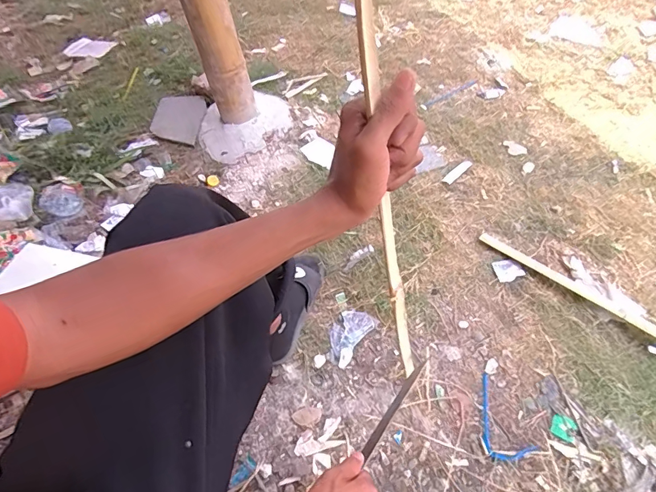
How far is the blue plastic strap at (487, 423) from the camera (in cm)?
71.4
